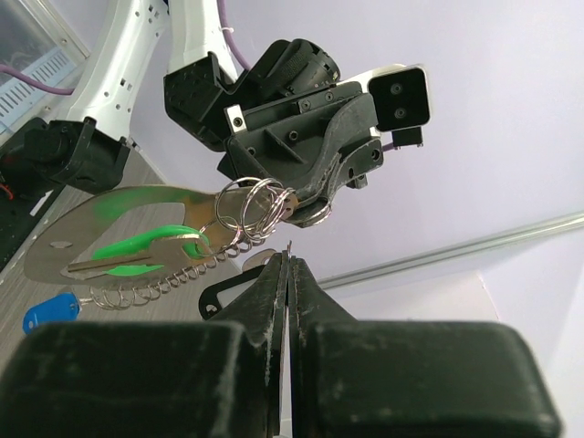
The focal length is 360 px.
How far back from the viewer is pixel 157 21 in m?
0.438

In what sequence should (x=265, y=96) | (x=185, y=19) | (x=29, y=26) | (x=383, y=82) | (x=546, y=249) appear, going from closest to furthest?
(x=383, y=82) → (x=265, y=96) → (x=185, y=19) → (x=29, y=26) → (x=546, y=249)

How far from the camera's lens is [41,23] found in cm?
55.4

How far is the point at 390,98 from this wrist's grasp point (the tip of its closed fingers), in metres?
0.169

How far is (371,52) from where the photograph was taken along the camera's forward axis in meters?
0.635

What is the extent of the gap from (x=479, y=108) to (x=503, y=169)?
0.603 ft

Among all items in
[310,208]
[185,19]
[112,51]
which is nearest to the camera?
[310,208]

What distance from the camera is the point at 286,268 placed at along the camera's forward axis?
4.79 inches

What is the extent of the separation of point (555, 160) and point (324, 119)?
80.2 centimetres

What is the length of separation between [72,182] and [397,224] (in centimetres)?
74.5

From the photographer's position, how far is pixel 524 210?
894 mm

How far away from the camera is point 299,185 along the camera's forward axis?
0.169 meters

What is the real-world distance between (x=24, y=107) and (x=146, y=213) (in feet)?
0.812

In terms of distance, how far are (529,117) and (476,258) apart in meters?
0.405

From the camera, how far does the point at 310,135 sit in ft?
0.742

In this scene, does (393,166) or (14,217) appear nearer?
(14,217)

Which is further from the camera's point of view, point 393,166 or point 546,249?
point 546,249

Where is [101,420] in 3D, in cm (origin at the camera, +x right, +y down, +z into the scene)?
(-1.6, 1.7, 2.9)

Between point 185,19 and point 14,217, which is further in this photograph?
point 14,217

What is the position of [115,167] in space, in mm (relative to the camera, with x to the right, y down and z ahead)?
(-213, -61, 425)

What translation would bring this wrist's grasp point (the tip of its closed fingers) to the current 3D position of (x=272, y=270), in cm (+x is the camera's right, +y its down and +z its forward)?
(-0.4, -0.1, -3.1)

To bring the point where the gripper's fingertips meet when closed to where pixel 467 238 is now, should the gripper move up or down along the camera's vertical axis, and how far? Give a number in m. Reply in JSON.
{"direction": "down", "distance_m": 0.037}

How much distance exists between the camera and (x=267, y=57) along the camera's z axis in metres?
0.322

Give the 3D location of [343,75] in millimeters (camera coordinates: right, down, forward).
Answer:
(93, -266, 661)

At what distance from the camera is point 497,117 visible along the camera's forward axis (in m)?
0.718

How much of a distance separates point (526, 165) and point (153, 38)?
795 millimetres

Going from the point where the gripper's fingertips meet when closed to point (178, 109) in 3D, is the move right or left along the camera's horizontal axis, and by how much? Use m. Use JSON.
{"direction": "left", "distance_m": 0.102}
